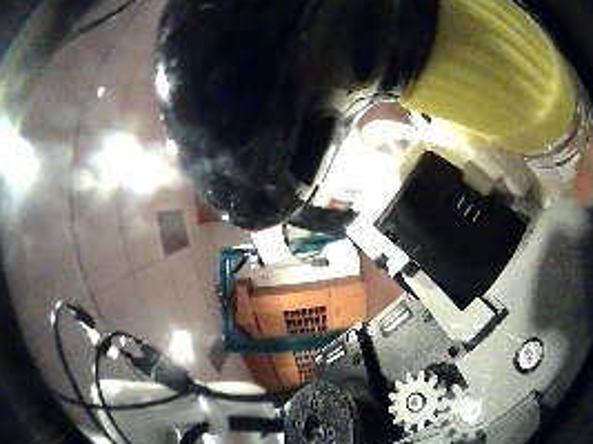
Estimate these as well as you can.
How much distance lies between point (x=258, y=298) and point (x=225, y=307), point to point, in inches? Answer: 107 in
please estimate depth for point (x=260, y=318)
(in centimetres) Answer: 295 cm
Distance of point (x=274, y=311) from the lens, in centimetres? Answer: 295 cm
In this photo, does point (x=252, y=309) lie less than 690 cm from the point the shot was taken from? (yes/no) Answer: yes
